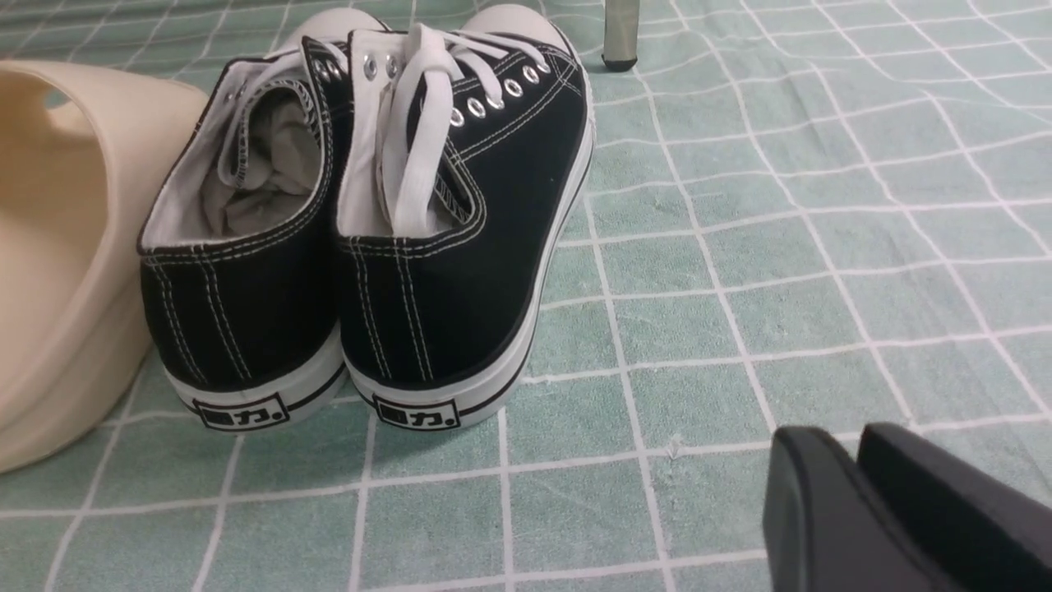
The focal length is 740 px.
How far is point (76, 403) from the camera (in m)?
0.278
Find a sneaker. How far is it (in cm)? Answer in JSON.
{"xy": [235, 243], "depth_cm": 22.9}
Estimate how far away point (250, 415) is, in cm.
26.9
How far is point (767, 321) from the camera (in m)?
0.302
